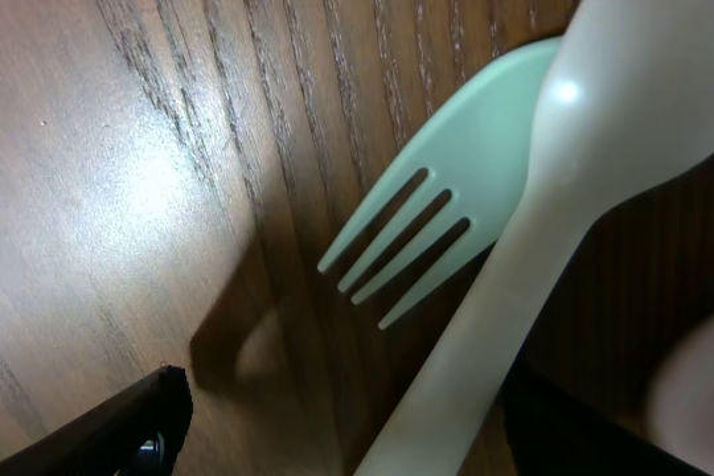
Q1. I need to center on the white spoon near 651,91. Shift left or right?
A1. right

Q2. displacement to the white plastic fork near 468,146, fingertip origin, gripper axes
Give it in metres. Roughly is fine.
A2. 0.02 right; 0.05 up; 0.00 forward

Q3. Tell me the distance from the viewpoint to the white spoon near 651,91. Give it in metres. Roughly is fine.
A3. 0.06

